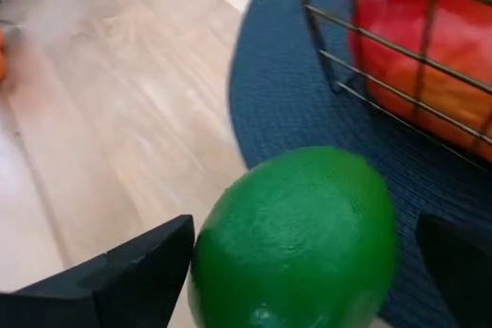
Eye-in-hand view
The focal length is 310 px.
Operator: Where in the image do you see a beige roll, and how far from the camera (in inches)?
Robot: Can't see any beige roll
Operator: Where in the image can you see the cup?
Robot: Not found
Operator: Do you see a lime anywhere?
Robot: Yes
